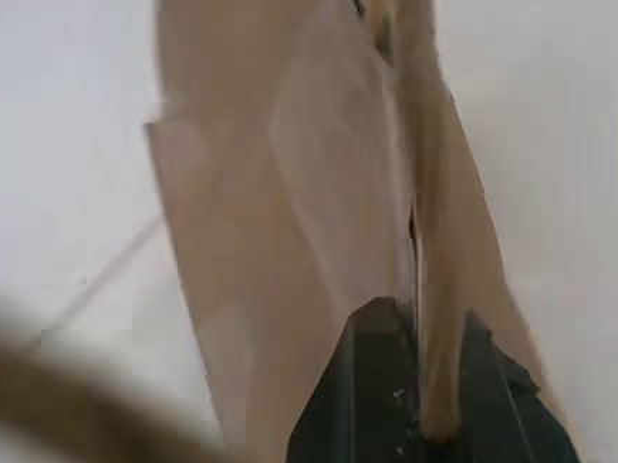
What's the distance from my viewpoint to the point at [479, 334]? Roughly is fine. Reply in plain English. 74 mm.
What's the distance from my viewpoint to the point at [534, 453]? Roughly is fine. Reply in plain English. 59 mm.
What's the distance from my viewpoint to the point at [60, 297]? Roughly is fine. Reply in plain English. 238 mm.
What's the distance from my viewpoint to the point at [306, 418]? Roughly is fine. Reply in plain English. 66 mm.
